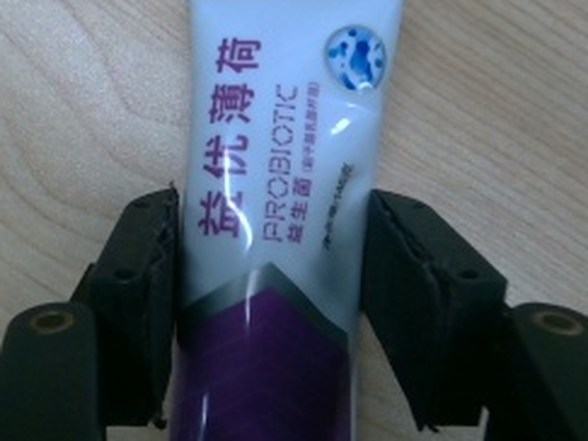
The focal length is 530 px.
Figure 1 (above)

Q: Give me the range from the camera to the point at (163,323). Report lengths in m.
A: Estimated at 0.08 meters.
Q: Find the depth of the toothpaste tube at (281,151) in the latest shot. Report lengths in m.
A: The toothpaste tube at (281,151) in the latest shot sits about 0.09 meters away.
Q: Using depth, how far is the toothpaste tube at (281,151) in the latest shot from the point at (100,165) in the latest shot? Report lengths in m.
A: 0.04 meters or so.
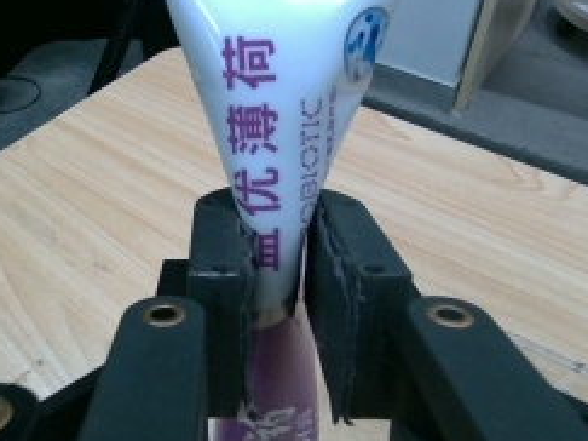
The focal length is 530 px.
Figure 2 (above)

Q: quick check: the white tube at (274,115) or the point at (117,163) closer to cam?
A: The white tube at (274,115), I think.
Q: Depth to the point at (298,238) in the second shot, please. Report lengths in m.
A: The camera is 0.09 meters from the point at (298,238) in the second shot.
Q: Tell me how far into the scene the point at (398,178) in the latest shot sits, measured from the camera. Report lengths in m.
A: Roughly 0.32 meters.
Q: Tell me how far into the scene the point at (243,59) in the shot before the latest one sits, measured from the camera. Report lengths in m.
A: Roughly 0.10 meters.
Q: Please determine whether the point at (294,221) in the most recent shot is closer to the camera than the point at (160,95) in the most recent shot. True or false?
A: True.
